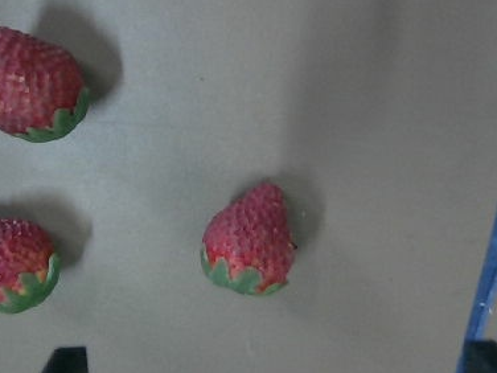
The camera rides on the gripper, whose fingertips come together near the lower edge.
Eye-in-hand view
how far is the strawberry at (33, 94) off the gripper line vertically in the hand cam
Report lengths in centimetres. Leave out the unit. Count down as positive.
-6.8
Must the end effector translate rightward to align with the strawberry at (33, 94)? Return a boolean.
false
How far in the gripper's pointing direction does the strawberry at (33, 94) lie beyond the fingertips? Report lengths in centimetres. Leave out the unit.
2.5
